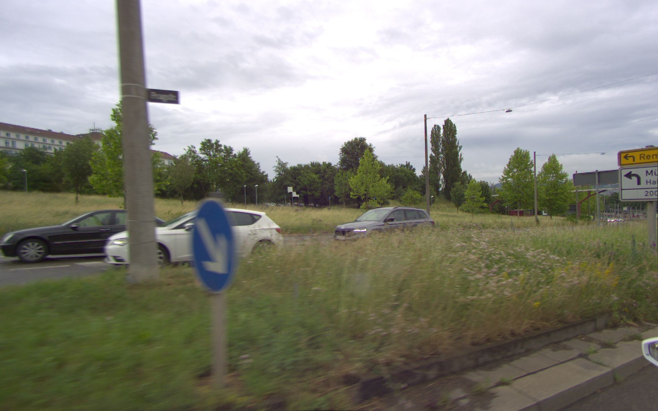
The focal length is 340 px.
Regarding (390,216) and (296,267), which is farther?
(390,216)

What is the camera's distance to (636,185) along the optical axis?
24.6 feet

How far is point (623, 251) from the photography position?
656cm

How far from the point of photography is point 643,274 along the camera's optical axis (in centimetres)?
522

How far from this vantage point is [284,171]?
79.6 metres

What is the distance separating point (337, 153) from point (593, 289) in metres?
67.7

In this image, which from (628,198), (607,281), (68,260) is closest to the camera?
(607,281)

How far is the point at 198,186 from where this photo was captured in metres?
60.9

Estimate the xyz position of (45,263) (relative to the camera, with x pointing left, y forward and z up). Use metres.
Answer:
(7.60, 8.97, -1.42)

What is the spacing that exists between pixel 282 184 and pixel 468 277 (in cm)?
7074

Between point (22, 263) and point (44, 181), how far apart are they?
80.2 metres

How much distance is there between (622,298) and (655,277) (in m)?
0.99

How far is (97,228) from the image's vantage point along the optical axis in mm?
9685

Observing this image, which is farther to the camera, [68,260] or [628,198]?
[68,260]

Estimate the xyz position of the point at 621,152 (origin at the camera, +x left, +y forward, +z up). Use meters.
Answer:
(-6.60, 7.69, 1.22)

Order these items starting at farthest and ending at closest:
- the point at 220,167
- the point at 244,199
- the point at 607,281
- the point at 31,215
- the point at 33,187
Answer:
the point at 33,187
the point at 244,199
the point at 220,167
the point at 31,215
the point at 607,281

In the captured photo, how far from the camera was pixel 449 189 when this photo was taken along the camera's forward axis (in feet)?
256

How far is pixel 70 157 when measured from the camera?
108ft

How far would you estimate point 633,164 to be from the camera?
7539mm

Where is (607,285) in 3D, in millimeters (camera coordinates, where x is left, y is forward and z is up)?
(-3449, 4221, -938)

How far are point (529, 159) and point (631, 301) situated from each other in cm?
5968

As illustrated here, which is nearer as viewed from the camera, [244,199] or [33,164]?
[244,199]

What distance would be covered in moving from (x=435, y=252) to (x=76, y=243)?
9.52 meters
